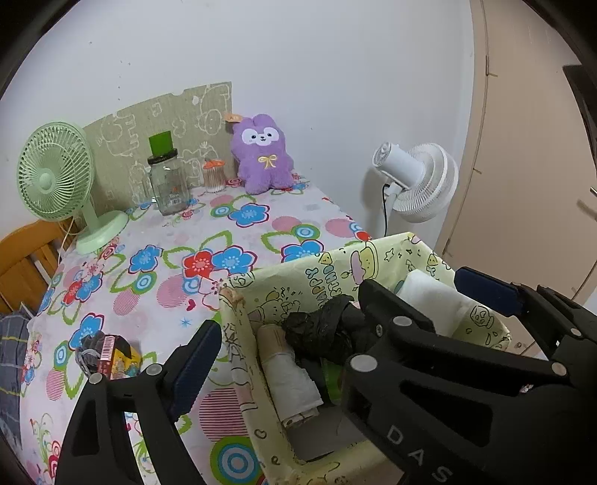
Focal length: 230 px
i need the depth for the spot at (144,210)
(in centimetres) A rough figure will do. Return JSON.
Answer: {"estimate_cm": 49}
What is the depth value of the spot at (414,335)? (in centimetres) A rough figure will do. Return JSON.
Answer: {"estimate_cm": 6}
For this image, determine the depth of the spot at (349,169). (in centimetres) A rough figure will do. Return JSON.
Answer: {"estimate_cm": 75}
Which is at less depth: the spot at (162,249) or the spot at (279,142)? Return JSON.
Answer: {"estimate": "spot at (162,249)"}
